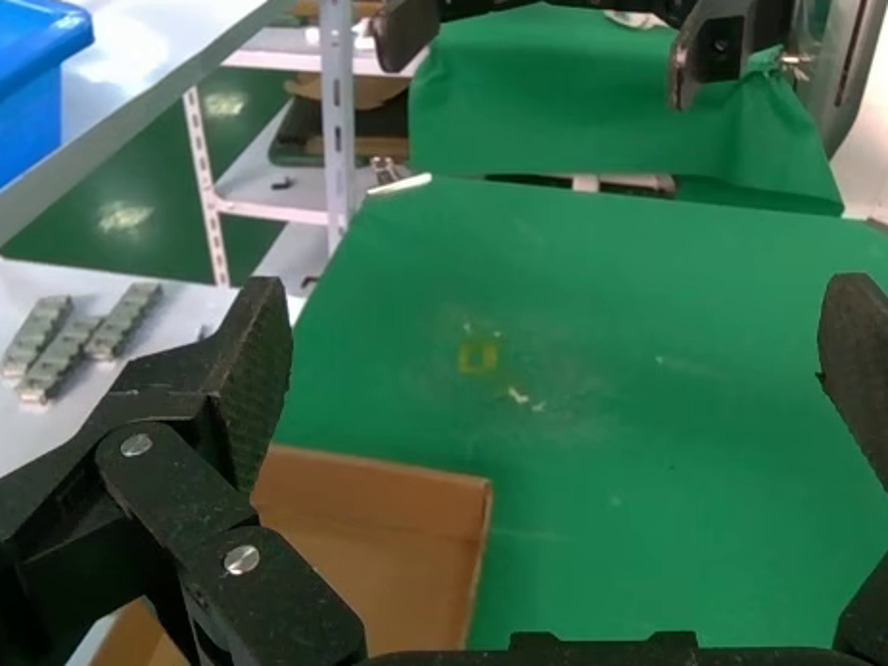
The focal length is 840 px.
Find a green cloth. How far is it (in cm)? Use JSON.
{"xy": [541, 81], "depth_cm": 136.1}
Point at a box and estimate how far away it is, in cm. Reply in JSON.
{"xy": [382, 523], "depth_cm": 54.2}
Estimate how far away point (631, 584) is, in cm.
52.0
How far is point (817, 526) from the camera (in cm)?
55.9
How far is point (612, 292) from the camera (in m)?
0.76
